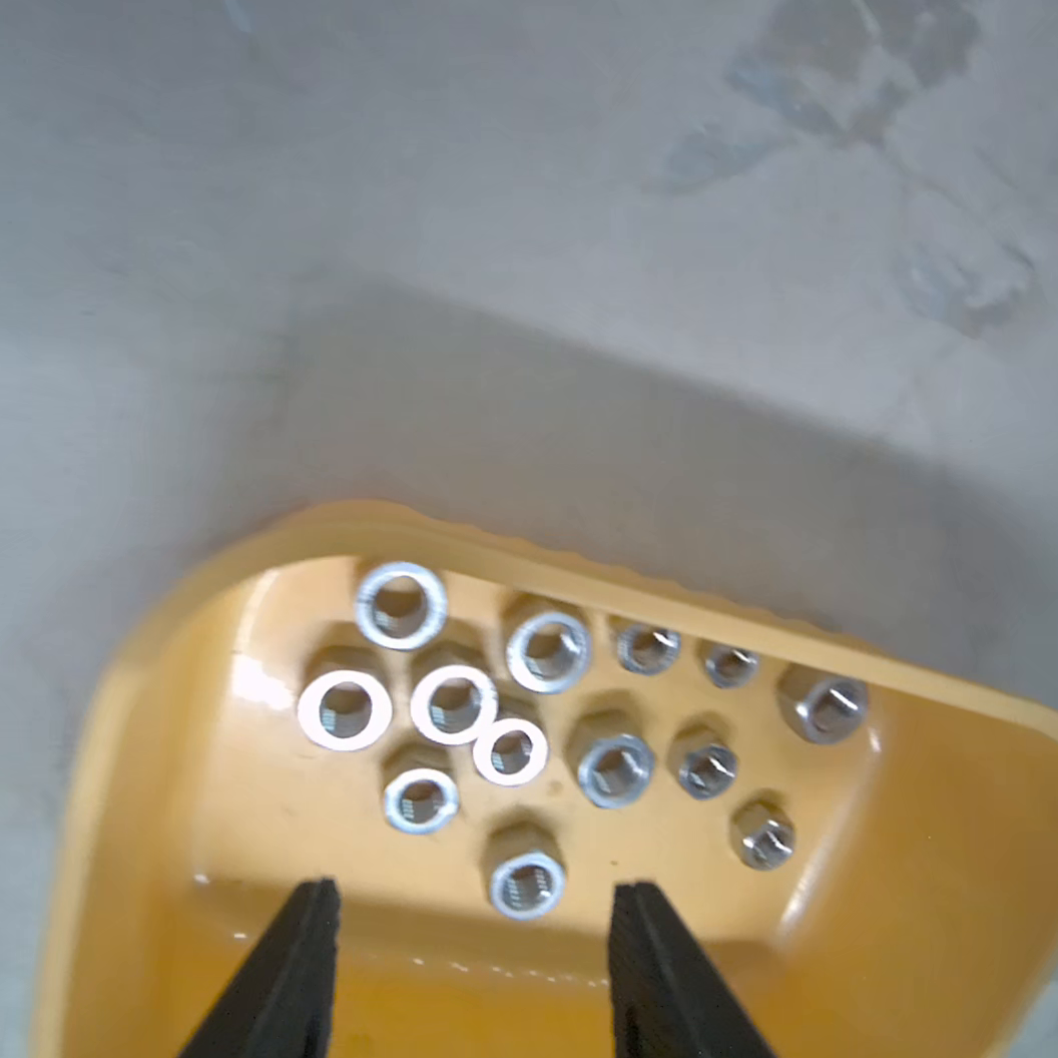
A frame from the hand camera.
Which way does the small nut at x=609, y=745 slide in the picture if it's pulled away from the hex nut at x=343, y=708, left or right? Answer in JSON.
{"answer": "right"}
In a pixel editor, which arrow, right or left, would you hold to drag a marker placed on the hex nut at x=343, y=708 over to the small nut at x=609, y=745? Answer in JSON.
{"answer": "right"}
